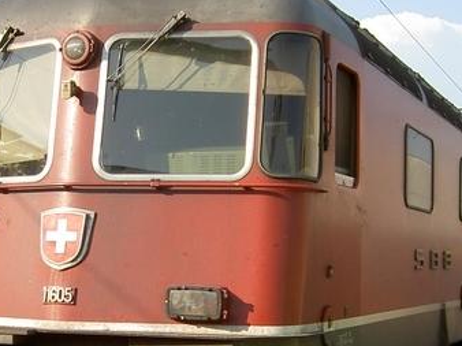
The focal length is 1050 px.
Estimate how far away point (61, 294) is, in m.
6.486
